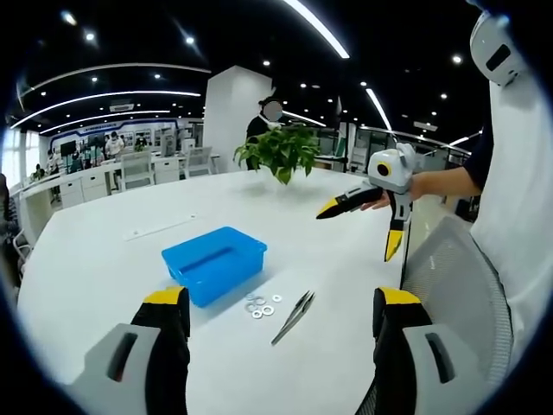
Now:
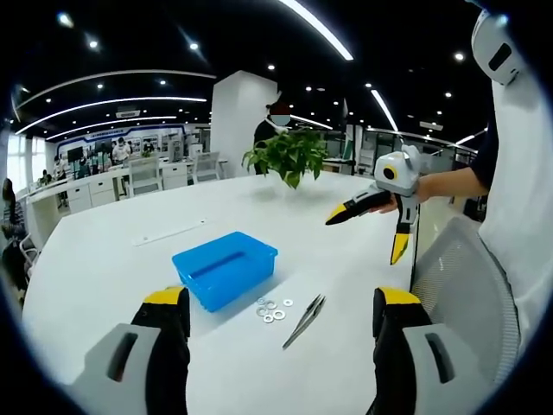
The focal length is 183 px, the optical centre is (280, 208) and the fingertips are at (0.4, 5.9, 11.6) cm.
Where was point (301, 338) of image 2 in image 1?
[290, 334]
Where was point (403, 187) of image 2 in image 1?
[397, 184]
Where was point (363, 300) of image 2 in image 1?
[354, 298]
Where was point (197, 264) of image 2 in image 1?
[186, 259]
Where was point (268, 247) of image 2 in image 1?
[258, 243]
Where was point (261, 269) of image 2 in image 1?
[250, 264]
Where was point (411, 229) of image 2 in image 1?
[405, 226]
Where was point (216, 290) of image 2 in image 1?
[205, 284]
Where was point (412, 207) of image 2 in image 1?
[406, 205]
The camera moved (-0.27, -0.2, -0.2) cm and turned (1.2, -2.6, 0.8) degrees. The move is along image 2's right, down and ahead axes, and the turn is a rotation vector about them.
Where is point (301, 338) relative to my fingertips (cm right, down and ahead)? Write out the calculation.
Same point in image 1: (290, 334)
Lens distortion: too large to triangulate
Depth by eye ≈ 20.4 cm
Right of the camera ≈ 3.0 cm
Down from the camera ≈ 17.9 cm
Offset = (right, down, depth) - fingertips = (3.0, 17.9, 20.4) - (0.4, 5.9, 11.6) = (2.6, 12.0, 8.8) cm
Between the fingers? no
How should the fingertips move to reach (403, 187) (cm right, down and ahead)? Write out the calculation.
Same point in image 1: (397, 184)
Lens distortion: too large to triangulate
Depth by eye ≈ 25.2 cm
Right of the camera ≈ 20.6 cm
Down from the camera ≈ -3.5 cm
Offset = (right, down, depth) - fingertips = (20.6, -3.5, 25.2) - (0.4, 5.9, 11.6) = (20.2, -9.4, 13.6) cm
Between the fingers? no
